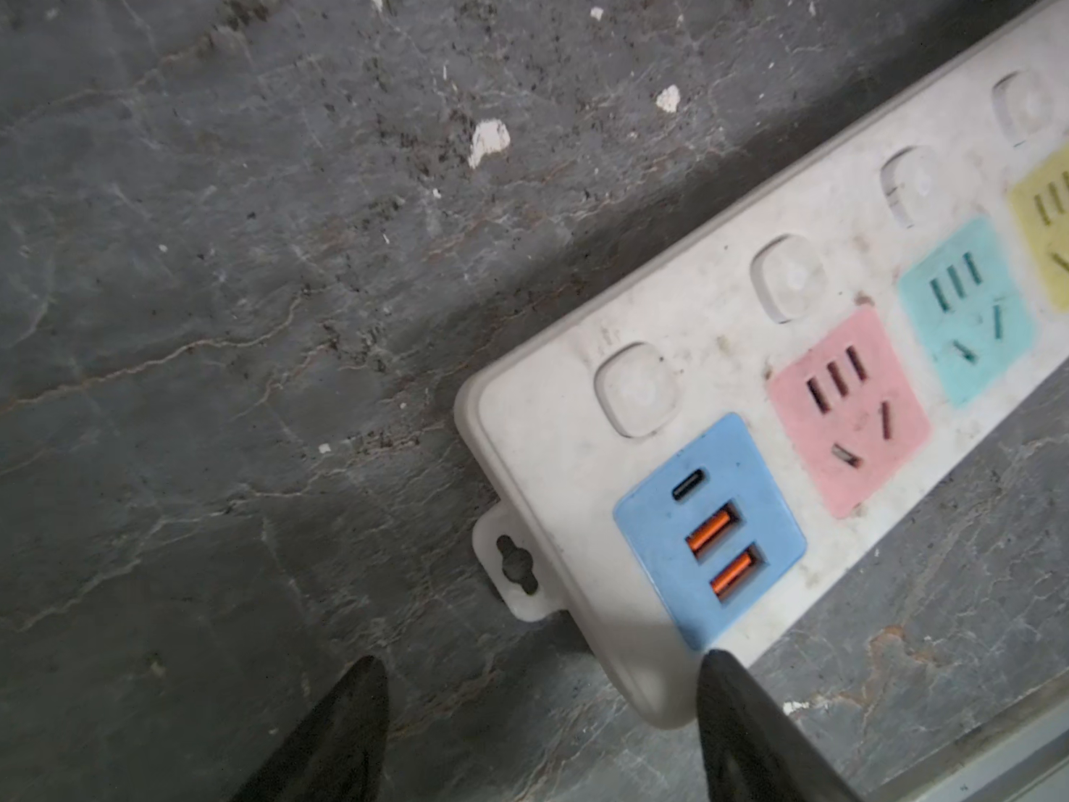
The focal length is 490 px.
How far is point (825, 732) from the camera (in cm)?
14.1
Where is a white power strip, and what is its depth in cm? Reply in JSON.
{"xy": [710, 436], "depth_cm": 9.9}
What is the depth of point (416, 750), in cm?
11.2
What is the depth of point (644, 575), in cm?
9.5
